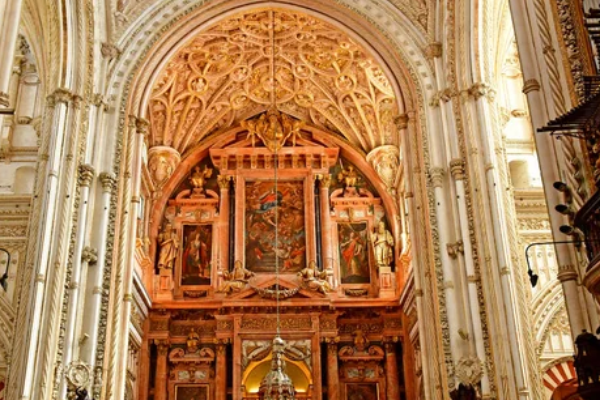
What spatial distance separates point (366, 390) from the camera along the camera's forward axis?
21700mm

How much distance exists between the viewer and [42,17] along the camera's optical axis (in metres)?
17.3

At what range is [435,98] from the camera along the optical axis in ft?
55.5

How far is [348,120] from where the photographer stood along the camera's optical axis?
79.0 feet

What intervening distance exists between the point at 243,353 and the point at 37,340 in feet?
30.6

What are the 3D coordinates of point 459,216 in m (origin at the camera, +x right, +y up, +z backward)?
(3.13, -0.32, -15.21)

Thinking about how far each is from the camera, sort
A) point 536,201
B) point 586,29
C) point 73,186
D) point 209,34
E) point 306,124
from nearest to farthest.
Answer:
point 586,29 < point 73,186 < point 536,201 < point 209,34 < point 306,124

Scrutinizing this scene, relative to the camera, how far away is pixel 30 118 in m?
19.6

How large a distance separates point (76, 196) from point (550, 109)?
9.13 meters

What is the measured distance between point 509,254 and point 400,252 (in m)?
9.09

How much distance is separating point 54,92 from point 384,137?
11123 millimetres

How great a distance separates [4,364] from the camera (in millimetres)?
16399

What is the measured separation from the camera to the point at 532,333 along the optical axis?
13259 mm

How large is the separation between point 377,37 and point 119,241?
7.71m

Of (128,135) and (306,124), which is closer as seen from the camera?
(128,135)

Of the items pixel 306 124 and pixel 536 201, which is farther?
pixel 306 124

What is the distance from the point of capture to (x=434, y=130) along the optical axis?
54.6ft

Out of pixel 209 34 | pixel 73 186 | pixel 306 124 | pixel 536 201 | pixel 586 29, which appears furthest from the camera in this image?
pixel 306 124

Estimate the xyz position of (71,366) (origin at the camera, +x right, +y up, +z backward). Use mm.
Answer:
(-4061, -2958, -13551)

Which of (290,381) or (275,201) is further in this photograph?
(275,201)

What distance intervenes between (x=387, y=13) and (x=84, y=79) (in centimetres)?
720

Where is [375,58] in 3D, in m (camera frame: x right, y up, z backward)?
(1.80, 3.37, -18.48)

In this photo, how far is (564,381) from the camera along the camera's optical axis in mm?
15984
